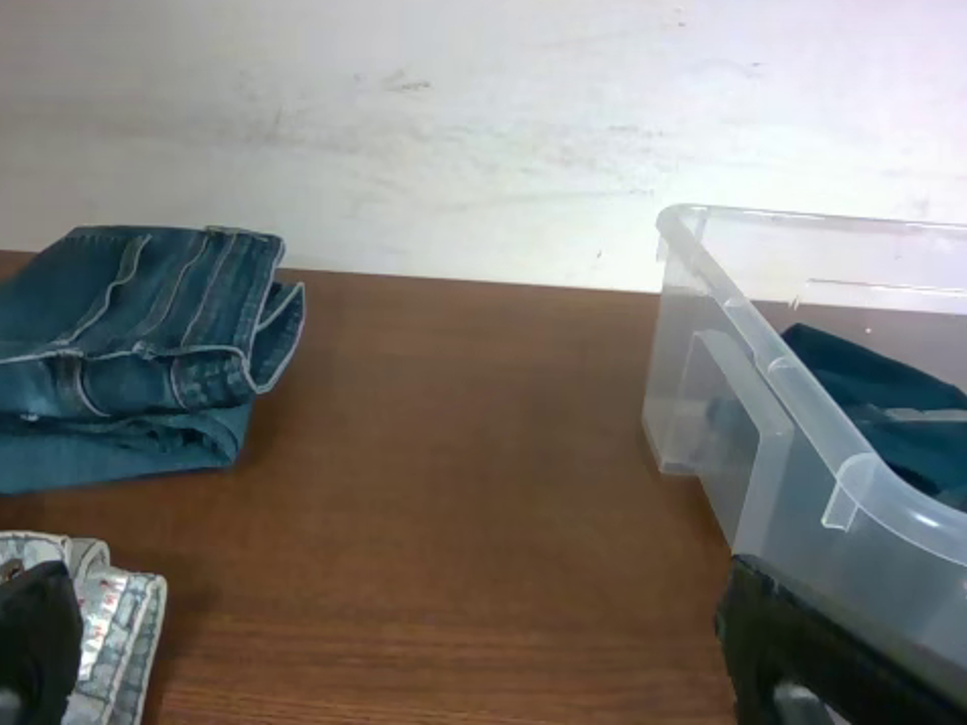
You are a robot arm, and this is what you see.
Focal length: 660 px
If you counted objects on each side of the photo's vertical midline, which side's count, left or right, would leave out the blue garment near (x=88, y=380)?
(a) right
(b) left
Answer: a
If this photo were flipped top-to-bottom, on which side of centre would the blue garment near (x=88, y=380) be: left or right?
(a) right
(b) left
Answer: b
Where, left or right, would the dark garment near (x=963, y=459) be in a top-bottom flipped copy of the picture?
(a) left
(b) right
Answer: b
